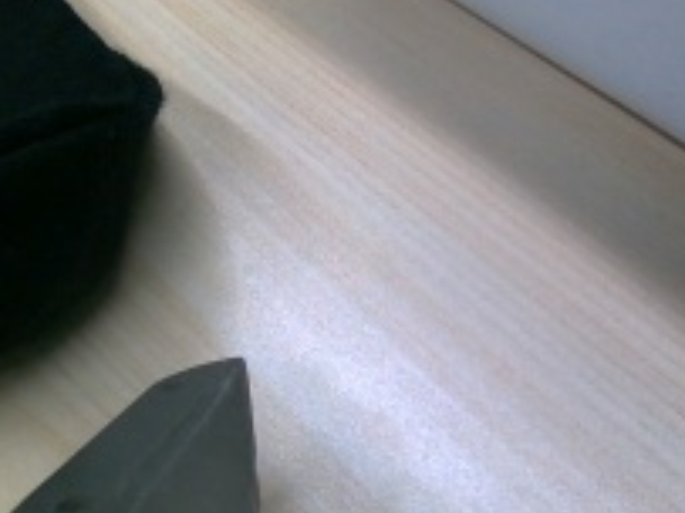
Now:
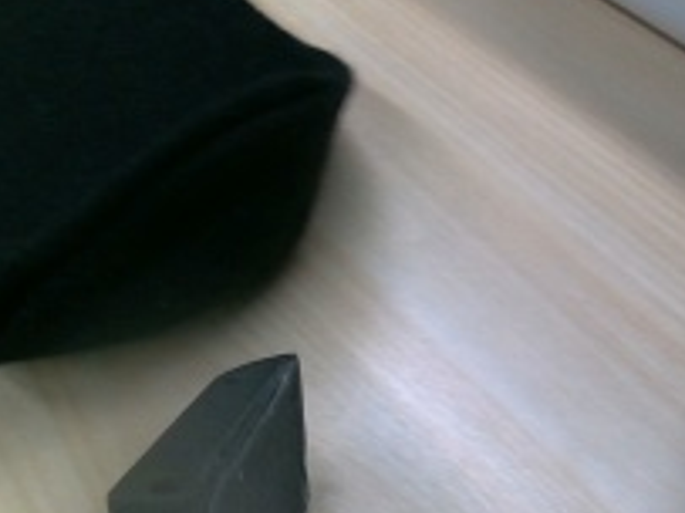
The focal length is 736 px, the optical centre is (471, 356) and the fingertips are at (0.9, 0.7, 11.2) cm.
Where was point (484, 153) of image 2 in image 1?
[321, 171]
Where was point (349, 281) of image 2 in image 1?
[169, 314]
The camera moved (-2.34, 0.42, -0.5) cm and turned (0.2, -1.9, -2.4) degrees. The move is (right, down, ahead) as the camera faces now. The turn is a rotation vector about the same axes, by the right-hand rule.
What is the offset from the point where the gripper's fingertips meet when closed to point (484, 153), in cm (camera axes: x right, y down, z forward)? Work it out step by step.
In image 1: (321, 171)
Lens distortion: small
With the camera's turn undone = (321, 171) rotated by (-0.2, 1.9, 2.4) degrees = (354, 169)
Shift in x = 354 - 484 = -130 px
Pixels from centre = 354 - 471 = -117 px
Depth = (focal length * move right - pixels from centre * move ahead) / shift = (736 * (-2.34) - (-117) * (-0.5)) / (-130) = (-1722.24 - 58.5) / (-130) = -1780.74 / (-130) = 13.7 cm
Right of the camera = (x - centre x) * depth / focal length = (484 - 471) * 13.7 / 736 = 0.2 cm
Down from the camera = (y - centre y) * depth / focal length = (153 - 356) * 13.7 / 736 = -3.8 cm
Offset = (right, down, depth) - fingertips = (0.2, -3.8, 13.7) - (0.9, 0.7, 11.2) = (-0.7, -4.5, 2.5) cm
Between the fingers? no
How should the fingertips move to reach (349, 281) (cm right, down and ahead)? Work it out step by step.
In image 1: (169, 314)
Lens distortion: small
With the camera's turn undone = (169, 314) rotated by (-0.2, 1.9, 2.4) degrees = (199, 305)
Shift in x = 199 - 349 = -150 px
Pixels from centre = 199 - 471 = -272 px
Depth = (focal length * move right - pixels from centre * move ahead) / shift = (736 * (-2.34) - (-272) * (-0.5)) / (-150) = (-1722.24 - 136) / (-150) = -1858.24 / (-150) = 12.4 cm
Right of the camera = (x - centre x) * depth / focal length = (349 - 471) * 12.4 / 736 = -2.1 cm
Down from the camera = (y - centre y) * depth / focal length = (281 - 356) * 12.4 / 736 = -1.3 cm
Offset = (right, down, depth) - fingertips = (-2.1, -1.3, 12.4) - (0.9, 0.7, 11.2) = (-3.0, -2.0, 1.2) cm
Between the fingers? no
